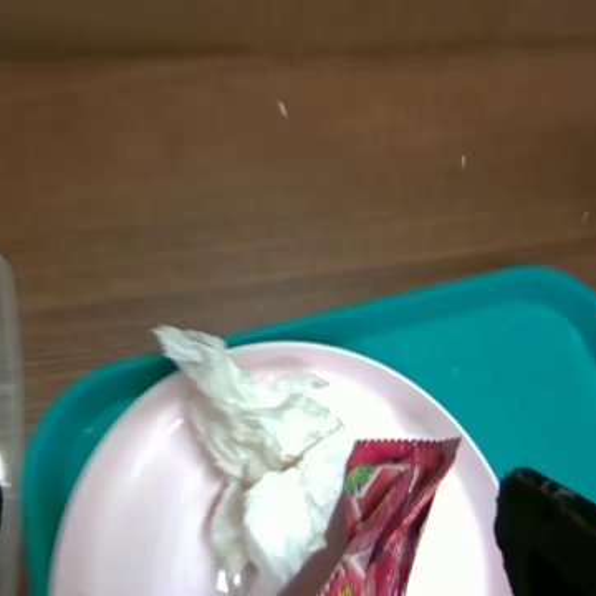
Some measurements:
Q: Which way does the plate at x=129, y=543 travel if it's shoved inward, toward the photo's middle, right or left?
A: right
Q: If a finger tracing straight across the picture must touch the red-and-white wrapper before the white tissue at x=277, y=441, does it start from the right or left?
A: right
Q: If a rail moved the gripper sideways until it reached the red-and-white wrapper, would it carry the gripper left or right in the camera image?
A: right
